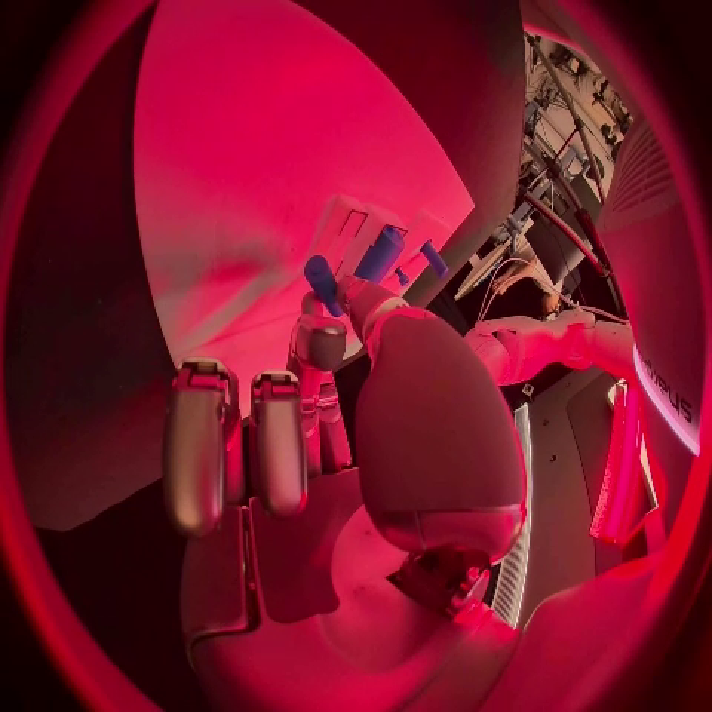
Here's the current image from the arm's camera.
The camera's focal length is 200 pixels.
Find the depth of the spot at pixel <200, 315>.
0.107 m or so.
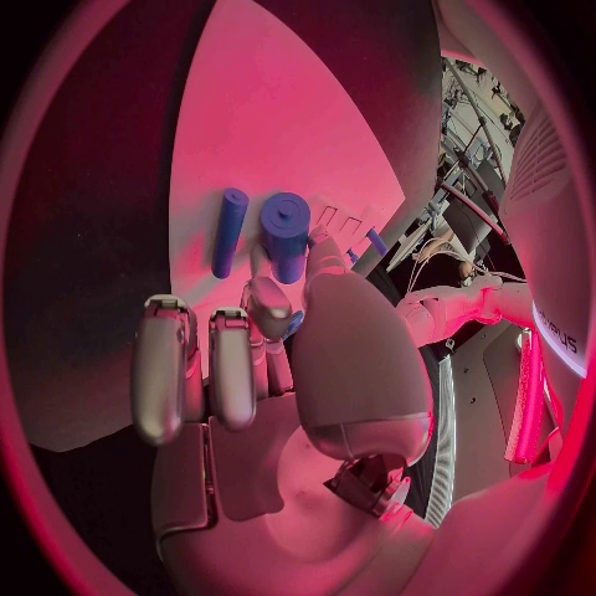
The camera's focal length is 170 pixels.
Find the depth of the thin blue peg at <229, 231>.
0.085 m or so.
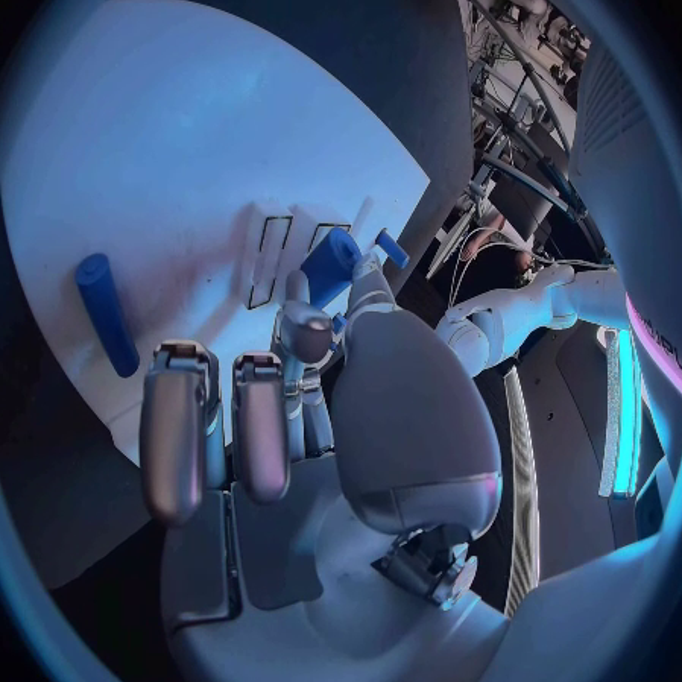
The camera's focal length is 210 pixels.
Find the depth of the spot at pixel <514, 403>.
2.128 m or so.
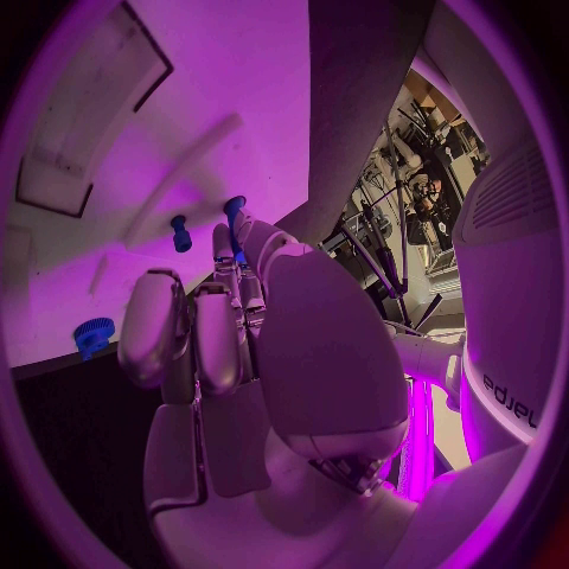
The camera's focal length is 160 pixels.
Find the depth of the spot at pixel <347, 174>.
0.230 m or so.
